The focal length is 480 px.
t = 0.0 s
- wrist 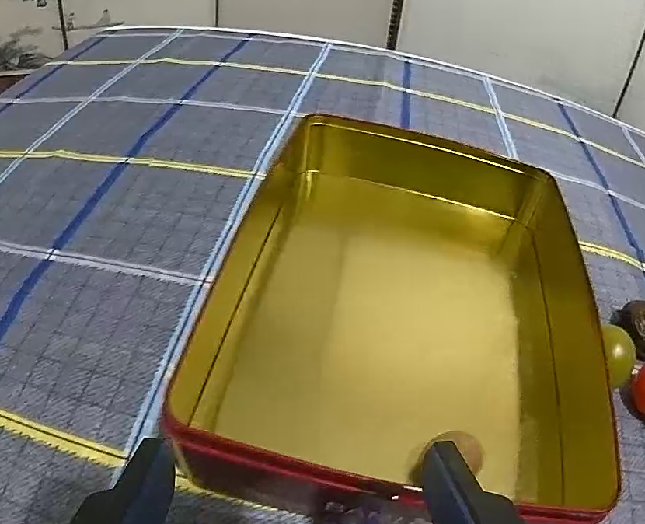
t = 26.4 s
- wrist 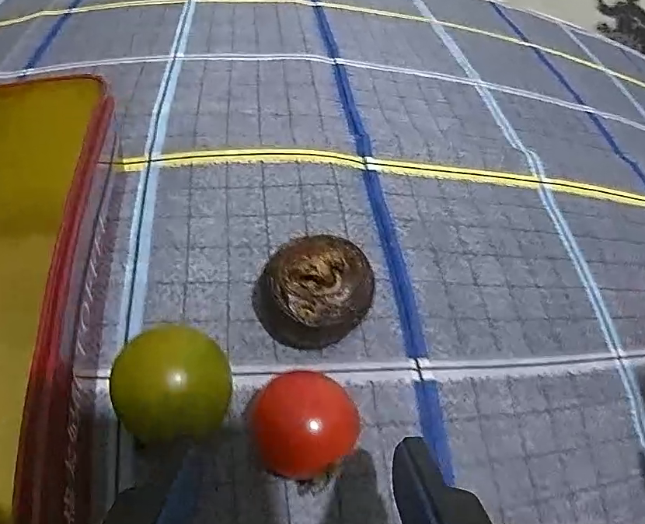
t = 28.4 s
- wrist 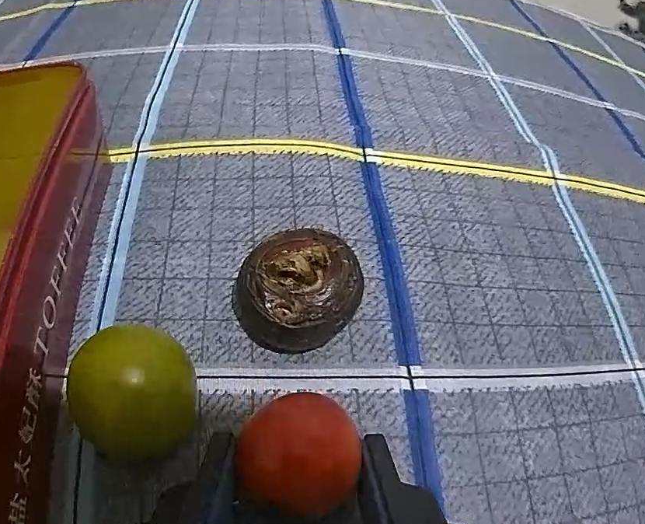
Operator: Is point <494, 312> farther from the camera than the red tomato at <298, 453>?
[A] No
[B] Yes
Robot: [B] Yes
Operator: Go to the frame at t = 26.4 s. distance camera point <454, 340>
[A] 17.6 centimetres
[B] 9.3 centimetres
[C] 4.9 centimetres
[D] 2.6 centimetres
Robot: [A] 17.6 centimetres
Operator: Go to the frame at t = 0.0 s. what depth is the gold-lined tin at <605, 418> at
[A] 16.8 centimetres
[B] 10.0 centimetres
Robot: [A] 16.8 centimetres
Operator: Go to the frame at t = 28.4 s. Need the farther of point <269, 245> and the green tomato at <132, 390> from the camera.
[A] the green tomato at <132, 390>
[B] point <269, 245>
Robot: [B] point <269, 245>
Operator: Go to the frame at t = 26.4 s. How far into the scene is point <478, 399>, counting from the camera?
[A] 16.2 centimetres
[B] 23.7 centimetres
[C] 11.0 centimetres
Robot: [A] 16.2 centimetres
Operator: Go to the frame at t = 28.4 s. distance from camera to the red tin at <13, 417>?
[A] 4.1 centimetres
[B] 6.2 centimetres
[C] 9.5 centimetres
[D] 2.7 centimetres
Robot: [C] 9.5 centimetres
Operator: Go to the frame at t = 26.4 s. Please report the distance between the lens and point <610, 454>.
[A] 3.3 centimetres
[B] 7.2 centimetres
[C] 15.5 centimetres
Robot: [C] 15.5 centimetres
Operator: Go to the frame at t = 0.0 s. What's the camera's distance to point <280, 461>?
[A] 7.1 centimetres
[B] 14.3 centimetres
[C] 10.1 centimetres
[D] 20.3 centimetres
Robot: [B] 14.3 centimetres
